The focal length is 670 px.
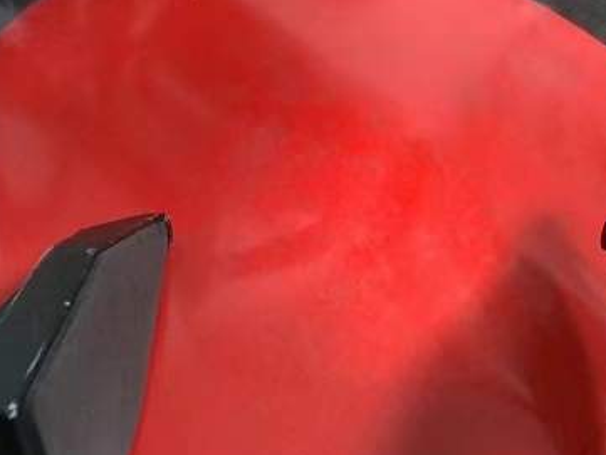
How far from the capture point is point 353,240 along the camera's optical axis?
121 mm

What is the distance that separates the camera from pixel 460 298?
0.117 m

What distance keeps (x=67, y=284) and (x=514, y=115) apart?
111 millimetres

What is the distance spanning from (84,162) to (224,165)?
0.080 feet

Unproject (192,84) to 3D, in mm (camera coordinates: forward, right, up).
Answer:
(132, -22, 29)

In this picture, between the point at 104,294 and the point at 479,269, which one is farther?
the point at 479,269

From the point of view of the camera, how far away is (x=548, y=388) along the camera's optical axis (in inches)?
4.30

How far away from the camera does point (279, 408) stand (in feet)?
0.334

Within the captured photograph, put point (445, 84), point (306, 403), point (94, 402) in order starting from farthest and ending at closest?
1. point (445, 84)
2. point (306, 403)
3. point (94, 402)

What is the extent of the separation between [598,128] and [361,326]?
0.082 metres

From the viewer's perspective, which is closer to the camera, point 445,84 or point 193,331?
point 193,331

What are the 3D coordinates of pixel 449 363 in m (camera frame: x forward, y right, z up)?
(0.110, 0.024, -0.022)

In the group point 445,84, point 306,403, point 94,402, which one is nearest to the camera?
point 94,402

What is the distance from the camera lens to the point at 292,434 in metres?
0.101

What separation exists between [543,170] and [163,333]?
3.39 inches

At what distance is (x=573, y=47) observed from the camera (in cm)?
16.5

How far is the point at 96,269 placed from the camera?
0.245 ft

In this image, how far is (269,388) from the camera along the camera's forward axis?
4.06 inches

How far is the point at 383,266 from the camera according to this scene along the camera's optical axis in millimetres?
119

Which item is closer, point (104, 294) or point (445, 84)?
point (104, 294)

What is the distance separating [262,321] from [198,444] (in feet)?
0.072

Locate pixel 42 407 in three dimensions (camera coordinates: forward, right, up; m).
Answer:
(0.063, -0.024, -0.017)

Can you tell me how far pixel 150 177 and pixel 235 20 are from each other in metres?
0.044
